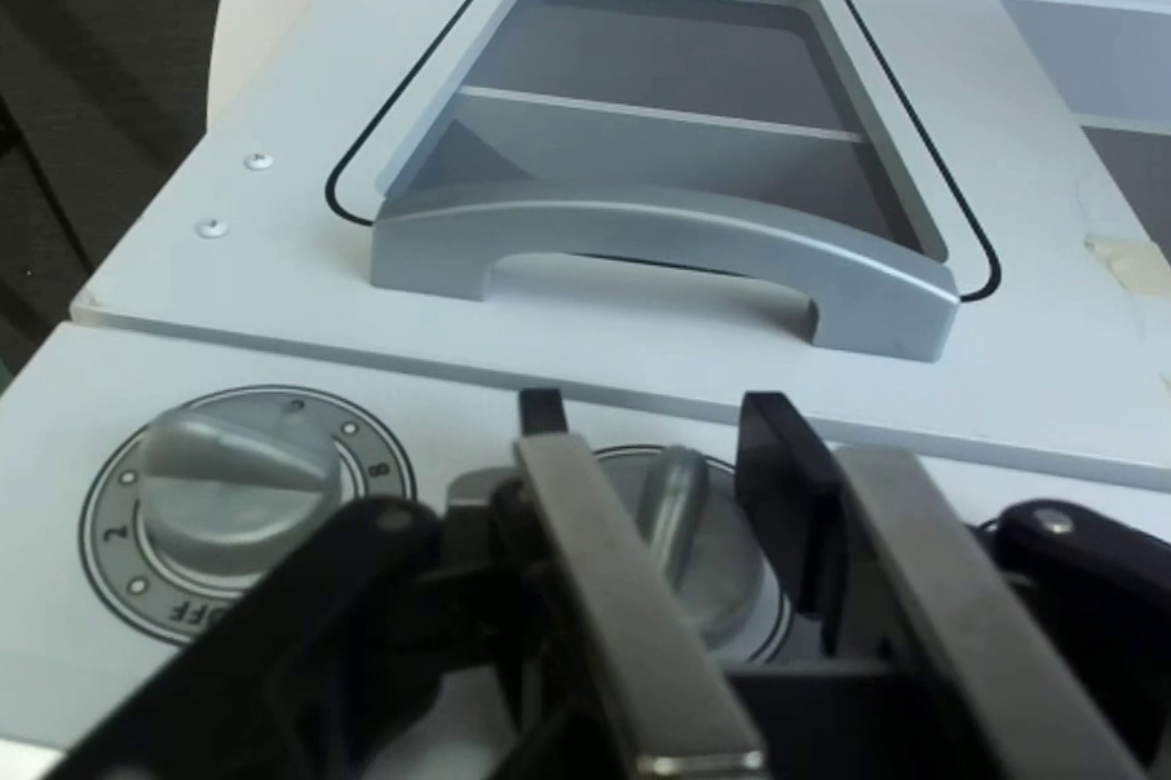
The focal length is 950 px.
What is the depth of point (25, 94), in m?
1.442
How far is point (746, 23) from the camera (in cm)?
37.1
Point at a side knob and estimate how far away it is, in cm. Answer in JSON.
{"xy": [241, 474], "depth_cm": 15.8}
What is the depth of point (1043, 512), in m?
0.125
